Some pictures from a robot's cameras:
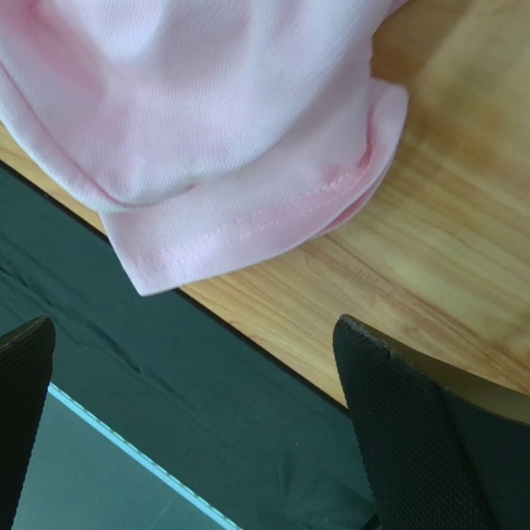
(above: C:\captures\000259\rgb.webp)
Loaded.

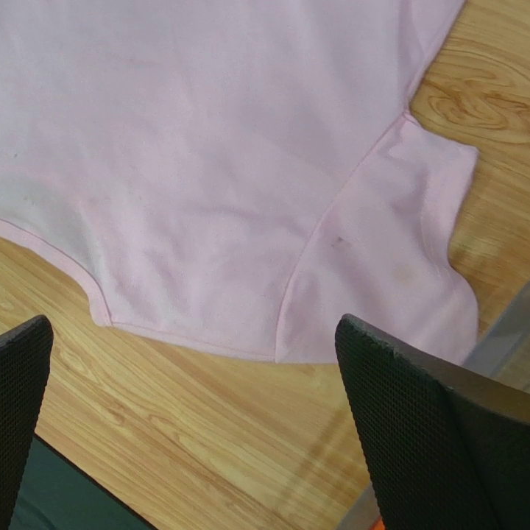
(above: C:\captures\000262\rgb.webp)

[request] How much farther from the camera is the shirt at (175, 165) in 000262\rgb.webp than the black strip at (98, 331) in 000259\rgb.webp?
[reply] 2.6in
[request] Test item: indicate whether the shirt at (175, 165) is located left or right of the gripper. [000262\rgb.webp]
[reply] left
